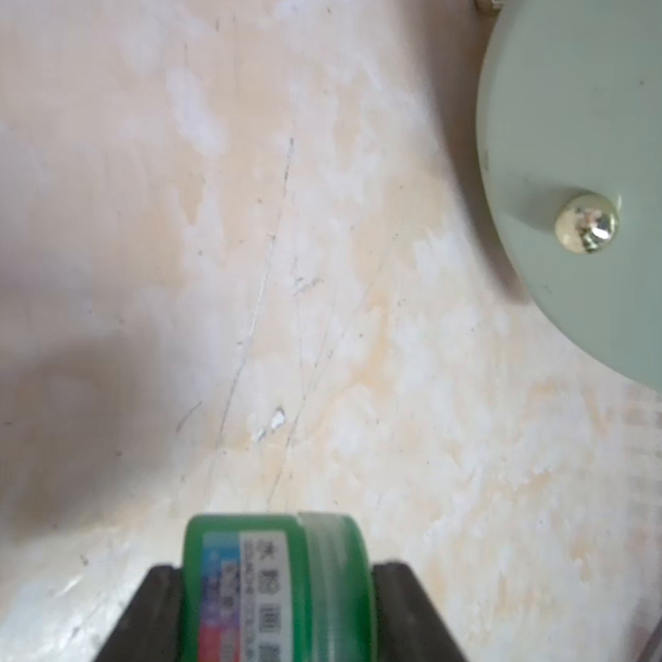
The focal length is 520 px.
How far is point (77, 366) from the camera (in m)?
0.128
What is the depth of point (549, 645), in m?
0.317
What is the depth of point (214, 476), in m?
0.155
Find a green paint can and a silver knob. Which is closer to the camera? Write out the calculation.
Green paint can: pixel (277, 640), depth ≈ 7.7 cm
Silver knob: pixel (586, 225), depth ≈ 20.7 cm
Depths: 7.7 < 20.7
Closer to the camera: green paint can
